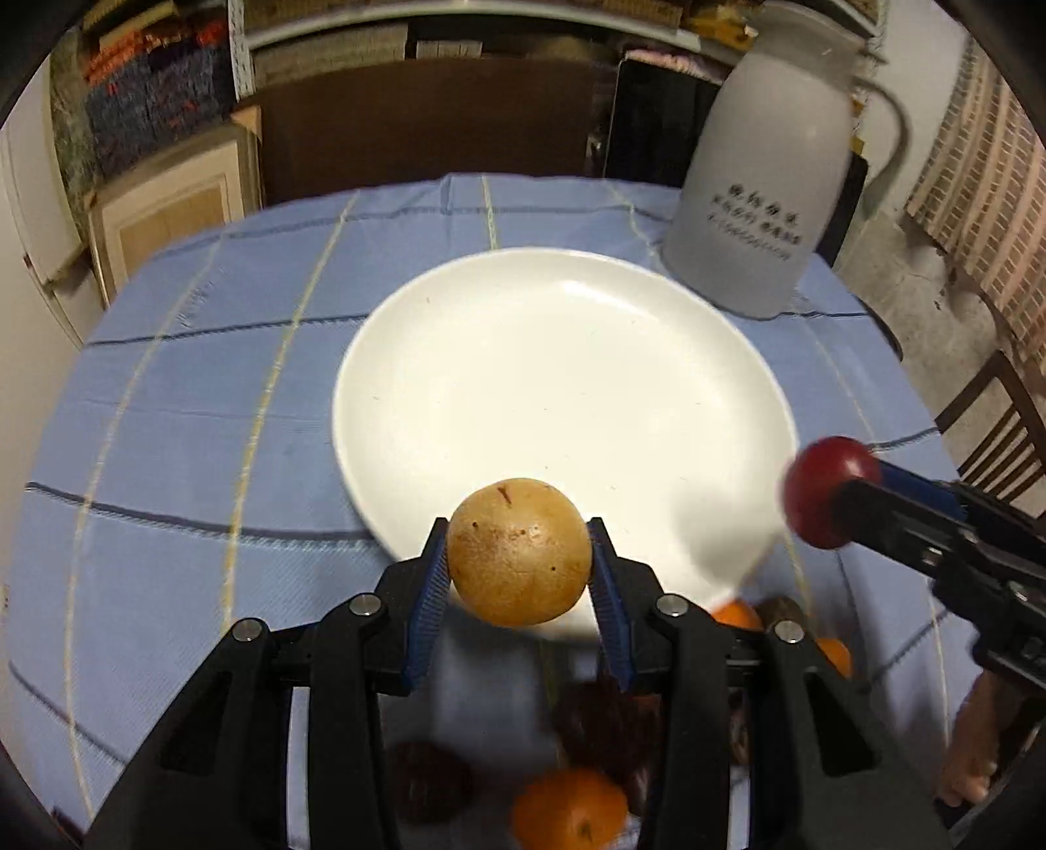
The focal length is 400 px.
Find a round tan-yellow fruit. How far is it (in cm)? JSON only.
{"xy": [520, 553], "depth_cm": 9.5}
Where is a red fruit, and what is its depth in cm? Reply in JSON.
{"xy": [827, 497], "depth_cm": 9.9}
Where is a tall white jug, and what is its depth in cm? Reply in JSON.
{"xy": [765, 164], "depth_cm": 21.1}
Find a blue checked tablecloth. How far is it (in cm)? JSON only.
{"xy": [197, 425], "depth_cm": 20.6}
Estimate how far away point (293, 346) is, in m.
0.251
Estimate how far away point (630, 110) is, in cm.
72.8
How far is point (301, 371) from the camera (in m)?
0.238
